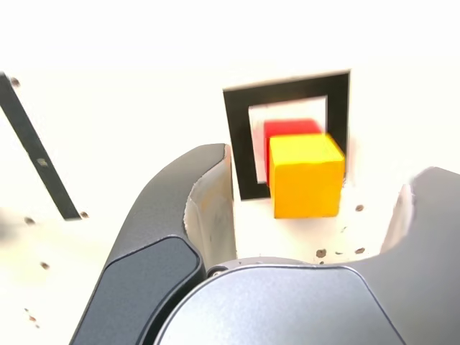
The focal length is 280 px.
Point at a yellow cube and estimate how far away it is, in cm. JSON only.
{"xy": [307, 162], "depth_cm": 16.1}
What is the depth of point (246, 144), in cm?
24.2
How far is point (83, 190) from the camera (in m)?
0.274
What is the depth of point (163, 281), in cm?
6.3
